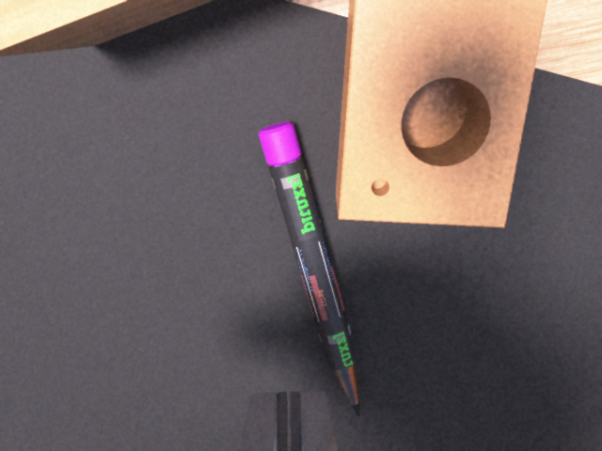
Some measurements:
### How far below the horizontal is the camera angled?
Approximately 70°.

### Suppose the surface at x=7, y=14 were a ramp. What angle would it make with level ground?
Approximately 0°.

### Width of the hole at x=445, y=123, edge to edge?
Approximately 1 in.

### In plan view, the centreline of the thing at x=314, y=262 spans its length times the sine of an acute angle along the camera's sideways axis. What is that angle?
Approximately 19°.

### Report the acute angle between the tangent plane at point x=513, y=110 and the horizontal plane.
Approximately 0°.

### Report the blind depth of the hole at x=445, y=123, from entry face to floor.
Approximately 1 in.

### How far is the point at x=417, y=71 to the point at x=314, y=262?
Approximately 3 in.

